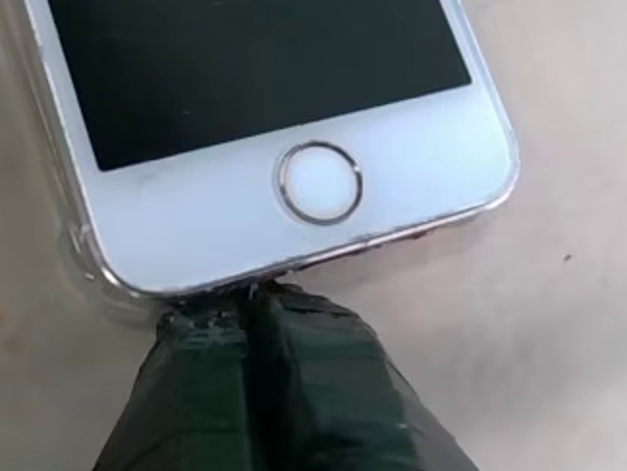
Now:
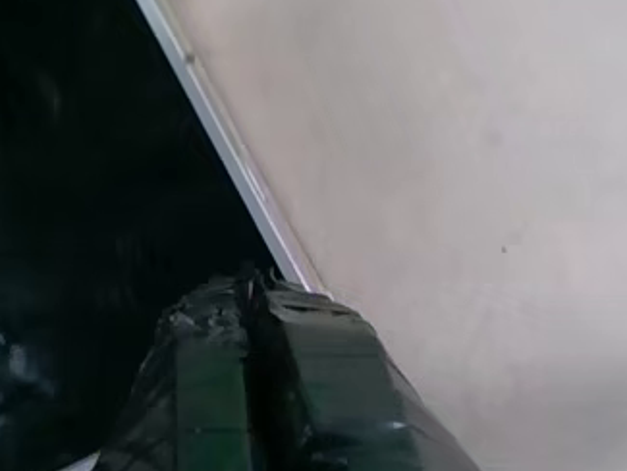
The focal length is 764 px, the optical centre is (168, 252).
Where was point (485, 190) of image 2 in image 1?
[478, 18]
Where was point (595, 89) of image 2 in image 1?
out of view
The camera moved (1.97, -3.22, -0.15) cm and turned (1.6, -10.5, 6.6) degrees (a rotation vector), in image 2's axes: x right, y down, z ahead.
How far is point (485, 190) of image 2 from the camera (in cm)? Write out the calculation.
Match in image 1: (478, 18)
Lens distortion: small
With the camera's turn undone = (478, 18) rotated by (-1.6, 10.5, -6.6) degrees = (620, -25)
Disparity in y = -25 − 190 = -215 px
Pixels from centre = -25 − 252 = -277 px
Depth = (focal length × move down − pixels from centre × move ahead) ÷ disparity = (764 × (-3.22) − (-277) × (-0.15)) ÷ (-215) = (-2460.08 − 41.55) ÷ (-215) = -2501.63 ÷ (-215) = 11.6 cm
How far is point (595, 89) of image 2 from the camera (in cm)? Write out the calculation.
Match in image 1: out of view, so can't triangulate
Estimated depth ≈ 11.9 cm
